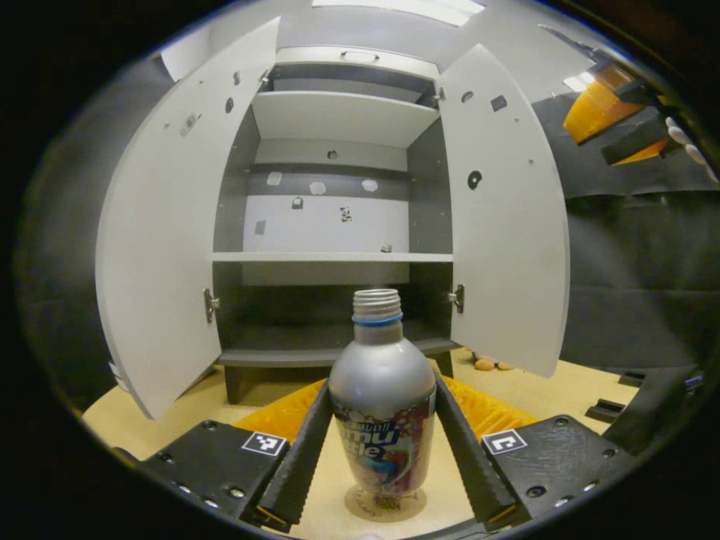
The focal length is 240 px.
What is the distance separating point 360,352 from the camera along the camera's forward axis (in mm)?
112

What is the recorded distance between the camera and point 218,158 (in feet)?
0.996

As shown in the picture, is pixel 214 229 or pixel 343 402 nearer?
pixel 343 402

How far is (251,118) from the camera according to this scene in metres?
0.449

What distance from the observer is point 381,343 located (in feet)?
0.365

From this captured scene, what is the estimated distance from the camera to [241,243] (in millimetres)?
594

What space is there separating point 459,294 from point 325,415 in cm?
38.2

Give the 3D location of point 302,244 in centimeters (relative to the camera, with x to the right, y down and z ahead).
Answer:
(-16.1, -8.2, 65.4)

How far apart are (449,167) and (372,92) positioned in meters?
0.417

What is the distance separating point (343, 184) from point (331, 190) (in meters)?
0.044

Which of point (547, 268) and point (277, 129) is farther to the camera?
point (277, 129)

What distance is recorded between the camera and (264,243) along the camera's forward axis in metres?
0.629

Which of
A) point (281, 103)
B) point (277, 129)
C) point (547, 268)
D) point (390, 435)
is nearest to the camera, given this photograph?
point (390, 435)

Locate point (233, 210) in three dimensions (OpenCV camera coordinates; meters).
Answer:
(-0.302, -0.158, 0.496)

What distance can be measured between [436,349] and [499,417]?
0.374m

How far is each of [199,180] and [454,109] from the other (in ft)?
1.709

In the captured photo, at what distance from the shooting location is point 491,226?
338 mm

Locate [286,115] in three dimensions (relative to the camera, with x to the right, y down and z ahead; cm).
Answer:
(-21.1, -46.3, 49.3)

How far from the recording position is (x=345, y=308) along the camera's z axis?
67.1cm

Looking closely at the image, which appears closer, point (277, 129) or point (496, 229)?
point (496, 229)

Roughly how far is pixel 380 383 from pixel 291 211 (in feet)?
2.073

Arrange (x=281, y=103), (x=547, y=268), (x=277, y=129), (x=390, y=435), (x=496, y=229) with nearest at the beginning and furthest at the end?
(x=390, y=435)
(x=547, y=268)
(x=496, y=229)
(x=281, y=103)
(x=277, y=129)

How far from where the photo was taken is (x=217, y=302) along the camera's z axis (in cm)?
33.9
